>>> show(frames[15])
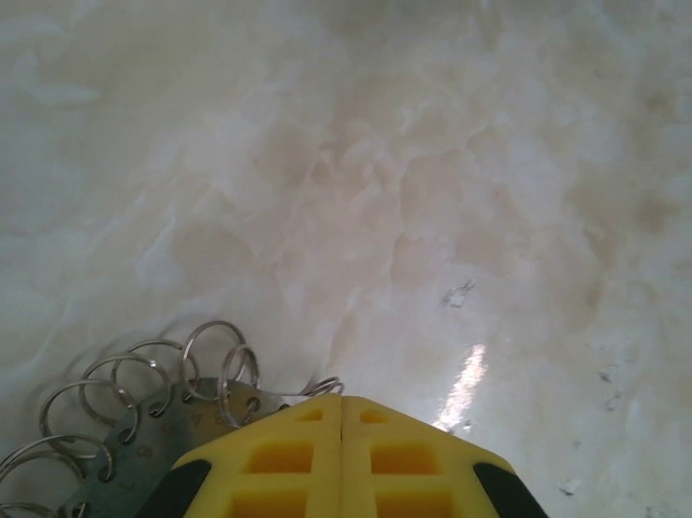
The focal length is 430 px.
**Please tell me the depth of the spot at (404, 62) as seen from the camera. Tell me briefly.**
Its depth is about 18.0 cm.

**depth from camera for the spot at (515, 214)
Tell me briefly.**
I'd say 17.6 cm.

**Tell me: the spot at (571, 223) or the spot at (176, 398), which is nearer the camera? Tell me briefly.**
I'd say the spot at (176, 398).

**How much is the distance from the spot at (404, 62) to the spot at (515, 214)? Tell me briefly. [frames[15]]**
Close to 8.0 cm.

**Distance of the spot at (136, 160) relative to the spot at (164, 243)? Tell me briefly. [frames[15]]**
Somewhere around 3.0 cm.

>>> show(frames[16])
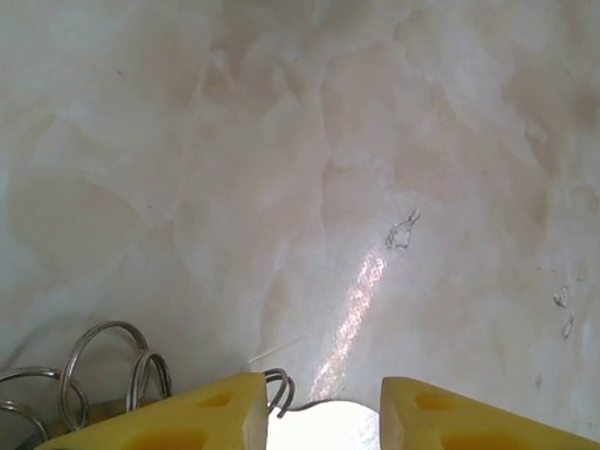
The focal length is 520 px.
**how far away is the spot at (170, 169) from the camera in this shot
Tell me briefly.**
Roughly 12.6 cm.

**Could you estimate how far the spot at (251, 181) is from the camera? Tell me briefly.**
About 13.5 cm from the camera.

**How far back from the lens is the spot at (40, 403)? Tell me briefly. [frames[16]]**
Roughly 10.5 cm from the viewpoint.

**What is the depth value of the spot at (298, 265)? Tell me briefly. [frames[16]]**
Its depth is about 13.6 cm.

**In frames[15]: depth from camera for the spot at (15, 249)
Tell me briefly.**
12.0 cm.

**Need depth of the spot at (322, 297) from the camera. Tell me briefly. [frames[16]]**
It's about 13.8 cm away.

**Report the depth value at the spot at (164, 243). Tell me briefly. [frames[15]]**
The spot at (164, 243) sits about 13.3 cm away.

